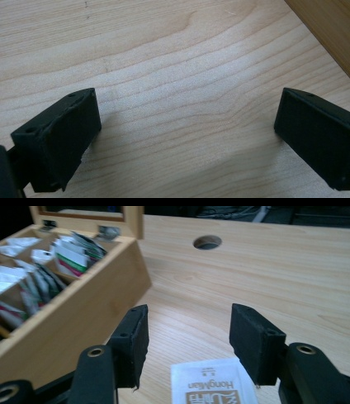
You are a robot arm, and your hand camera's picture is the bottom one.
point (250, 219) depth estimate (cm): 167
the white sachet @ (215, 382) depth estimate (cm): 16
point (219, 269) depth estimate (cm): 26
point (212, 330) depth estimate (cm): 19
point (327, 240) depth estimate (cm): 26
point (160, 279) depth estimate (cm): 27
